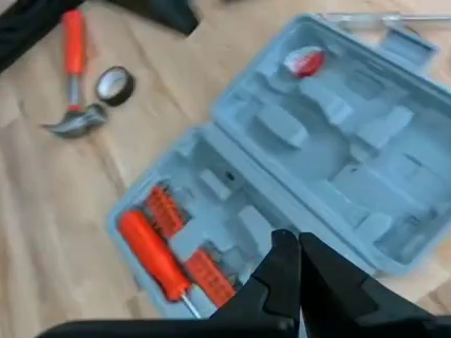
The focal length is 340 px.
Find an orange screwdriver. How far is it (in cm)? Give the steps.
Pixel: (149, 248)
Edge pixels: (150, 274), (174, 256)
Size in pixels = √((174 - 150)² + (274 - 256)²) = 30 px
Real size ≈ 2.3 cm
Depth = focal length × real size / size in pixels = 340 × 2.3 / 30 = 26.1 cm
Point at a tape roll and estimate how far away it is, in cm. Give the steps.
Pixel: (114, 89)
Edge pixels: (101, 100), (129, 71)
Size in pixels = √((129 - 101)² + (100 - 71)²) = 40 px
Real size ≈ 4.3 cm
Depth = focal length × real size / size in pixels = 340 × 4.3 / 40 = 36.5 cm
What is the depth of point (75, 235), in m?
0.331
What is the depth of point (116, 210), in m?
0.310
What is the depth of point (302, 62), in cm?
29.3
